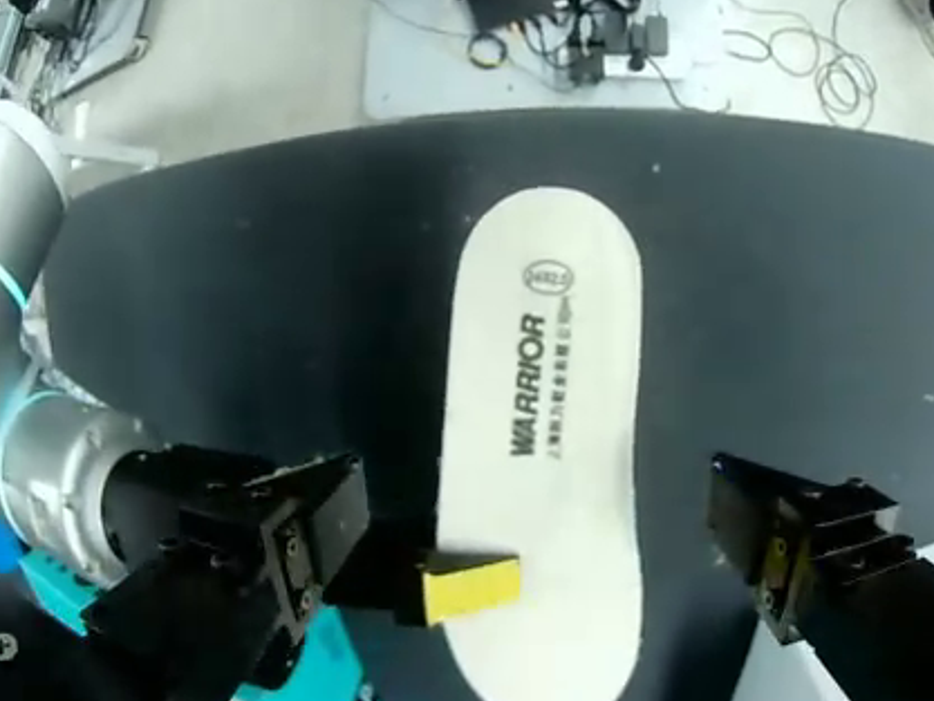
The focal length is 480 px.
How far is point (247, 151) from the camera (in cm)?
30.5
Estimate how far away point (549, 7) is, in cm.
87.3
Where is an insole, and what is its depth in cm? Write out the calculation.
Location: (543, 386)
Edge pixels: (442, 458), (632, 458)
Apparent size = 632 - 442 = 190 px
Actual size: about 6.9 cm
Depth = focal length * actual size / apparent size = 480 * 6.9 / 190 = 17.4 cm
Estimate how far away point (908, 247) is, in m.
0.28
